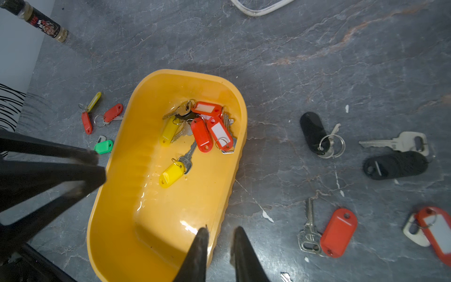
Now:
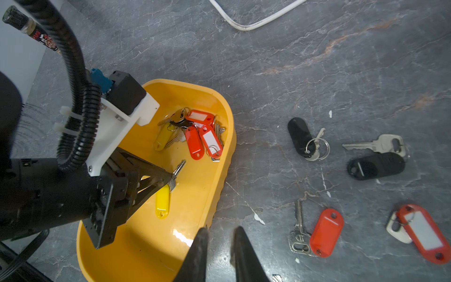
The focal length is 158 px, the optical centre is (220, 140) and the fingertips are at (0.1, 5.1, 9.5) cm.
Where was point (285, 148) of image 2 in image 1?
[297, 145]
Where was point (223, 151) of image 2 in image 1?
[236, 142]
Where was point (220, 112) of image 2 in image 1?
[230, 103]
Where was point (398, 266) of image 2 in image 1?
[413, 269]
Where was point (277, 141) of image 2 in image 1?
[289, 137]
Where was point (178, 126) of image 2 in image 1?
[184, 119]
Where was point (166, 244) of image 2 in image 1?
[177, 240]
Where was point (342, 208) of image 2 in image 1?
[356, 208]
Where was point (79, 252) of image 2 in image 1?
[89, 245]
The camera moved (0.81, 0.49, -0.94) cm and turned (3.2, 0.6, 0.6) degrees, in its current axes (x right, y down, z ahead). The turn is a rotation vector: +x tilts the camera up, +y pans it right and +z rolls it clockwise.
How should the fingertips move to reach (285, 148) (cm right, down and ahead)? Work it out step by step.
In image 1: (297, 145)
Lens distortion: small
Corrected for the turn = (297, 145) rotated by (-3.2, -0.6, -0.6) degrees = (295, 153)
Parallax in x = 295 - 285 = 10 px
Pixels from centre = 295 - 220 = 75 px
Depth = (focal length * move right - pixels from centre * move ahead) / parallax = (158 * 0.81 - 75 * (-0.94)) / 10 = (127.98 - (-70.5)) / 10 = 198.48 / 10 = 19.8 cm
Right of the camera = (x - centre x) * depth / focal length = (285 - 220) * 19.8 / 158 = 8.1 cm
Down from the camera = (y - centre y) * depth / focal length = (148 - 140) * 19.8 / 158 = 1.0 cm
Offset = (right, down, depth) - fingertips = (8.1, 1.0, 19.8) - (0.1, 5.1, 9.5) = (8.0, -4.1, 10.3) cm
Between the fingers? no
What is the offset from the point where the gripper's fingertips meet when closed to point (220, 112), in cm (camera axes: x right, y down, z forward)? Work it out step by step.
In image 1: (230, 103)
Lens distortion: small
Corrected for the turn = (230, 103) rotated by (-3.2, -0.6, -0.6) degrees = (228, 112)
Parallax in x = 228 - 220 = 8 px, too small to triangulate
Estimated depth: about 22.4 cm
Right of the camera: about 0.0 cm
Down from the camera: about -3.6 cm
Offset = (right, down, depth) - fingertips = (0.0, -3.6, 22.4) - (0.1, 5.1, 9.5) = (-0.1, -8.7, 12.9) cm
Between the fingers? no
